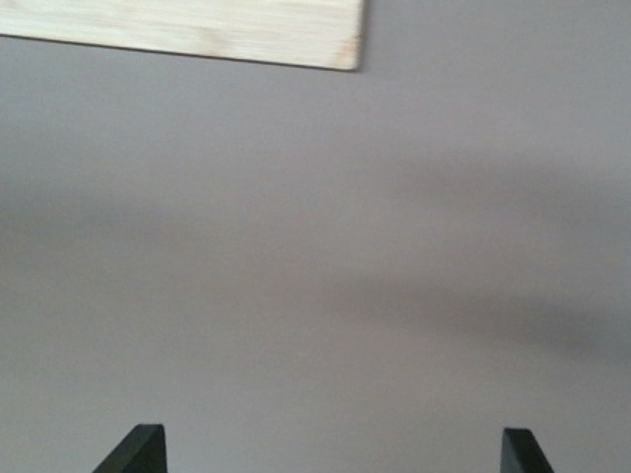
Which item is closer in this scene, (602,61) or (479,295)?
(602,61)

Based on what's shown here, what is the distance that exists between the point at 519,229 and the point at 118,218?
11.83 inches

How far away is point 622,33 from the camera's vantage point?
351 millimetres

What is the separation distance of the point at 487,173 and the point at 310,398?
23.0cm

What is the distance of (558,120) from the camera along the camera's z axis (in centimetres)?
37.4

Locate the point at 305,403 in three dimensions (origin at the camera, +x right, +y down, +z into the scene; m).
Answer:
(-0.007, 0.137, 0.472)

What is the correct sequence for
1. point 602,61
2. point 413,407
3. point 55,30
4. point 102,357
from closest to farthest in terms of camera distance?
point 602,61 → point 55,30 → point 413,407 → point 102,357

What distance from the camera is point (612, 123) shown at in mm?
368

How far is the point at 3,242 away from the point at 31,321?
69 mm

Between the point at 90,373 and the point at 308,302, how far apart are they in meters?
0.199

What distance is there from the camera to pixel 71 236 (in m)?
0.462

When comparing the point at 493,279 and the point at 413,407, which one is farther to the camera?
the point at 413,407

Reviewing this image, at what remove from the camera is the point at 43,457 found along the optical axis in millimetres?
531

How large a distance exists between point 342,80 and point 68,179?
0.722ft

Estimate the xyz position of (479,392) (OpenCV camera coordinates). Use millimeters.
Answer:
(131, 125, 444)

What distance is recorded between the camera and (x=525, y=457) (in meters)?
0.125

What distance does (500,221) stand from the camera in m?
0.402

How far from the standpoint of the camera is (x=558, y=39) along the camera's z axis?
0.359 m

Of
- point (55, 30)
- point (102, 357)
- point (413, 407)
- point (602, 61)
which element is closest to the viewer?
point (602, 61)

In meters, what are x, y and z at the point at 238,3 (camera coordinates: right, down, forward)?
(-0.050, -0.152, 0.377)

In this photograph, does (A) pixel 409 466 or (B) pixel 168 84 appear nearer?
(B) pixel 168 84

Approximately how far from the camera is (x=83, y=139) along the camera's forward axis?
0.437 metres

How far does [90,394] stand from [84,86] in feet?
0.833
